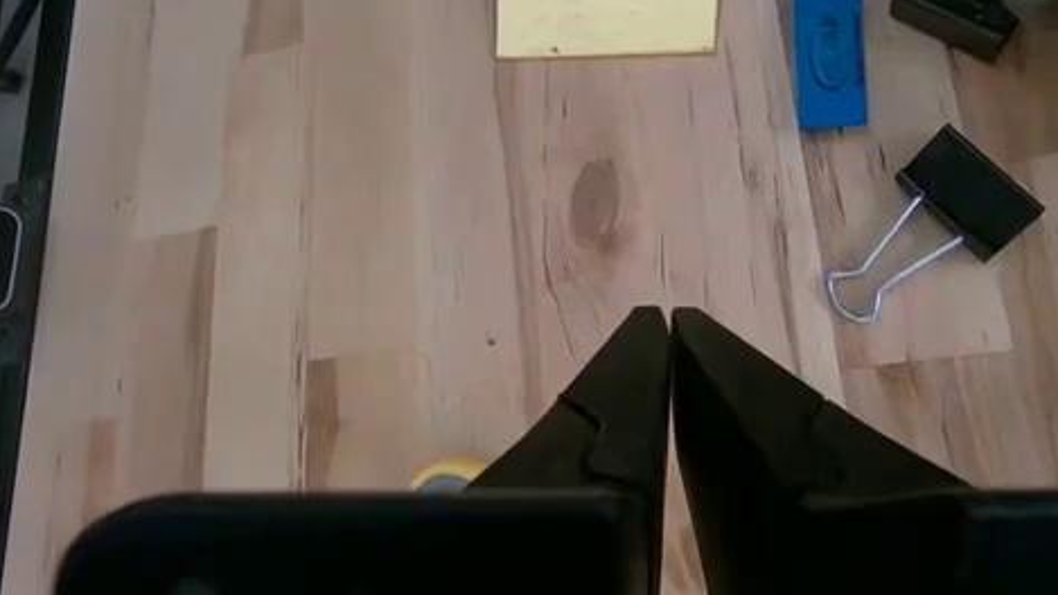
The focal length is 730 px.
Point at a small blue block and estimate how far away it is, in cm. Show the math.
Location: (831, 93)
Edge pixels: (796, 56), (861, 52)
Size in the image = sqrt((861 - 796)^2 + (56 - 52)^2) = 65 px
Real size: about 1.8 cm
Depth = focal length * real size / size in the image = 730 * 1.8 / 65 = 20.2 cm
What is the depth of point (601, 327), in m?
0.222
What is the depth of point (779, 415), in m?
0.070
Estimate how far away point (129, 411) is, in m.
0.274
